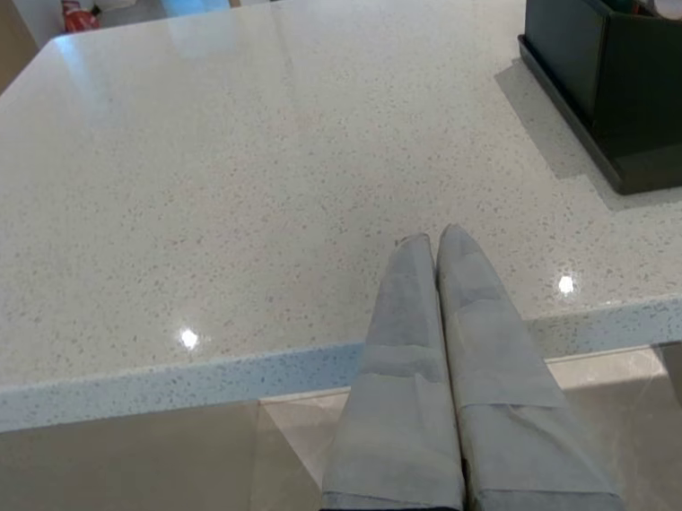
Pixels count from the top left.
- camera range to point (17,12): 214.7 centimetres
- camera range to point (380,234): 38.5 centimetres
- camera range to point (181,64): 63.6 centimetres
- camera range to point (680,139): 39.3 centimetres
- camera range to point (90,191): 49.0 centimetres
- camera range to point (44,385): 34.7 centimetres
